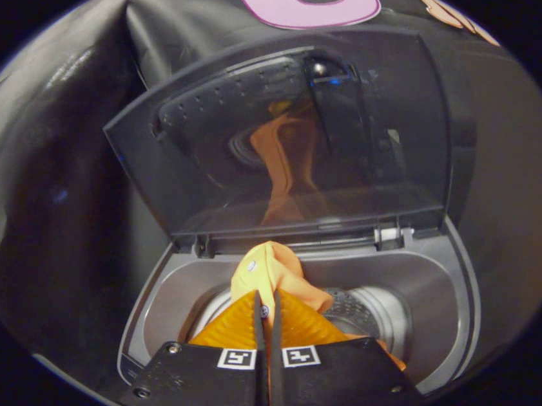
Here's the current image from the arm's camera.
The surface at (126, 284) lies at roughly 27 centimetres from the camera.
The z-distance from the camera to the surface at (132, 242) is 29 centimetres.
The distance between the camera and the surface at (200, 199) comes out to 24 centimetres.
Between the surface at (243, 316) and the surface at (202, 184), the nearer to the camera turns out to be the surface at (243, 316).
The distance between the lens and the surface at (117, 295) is 25 centimetres.
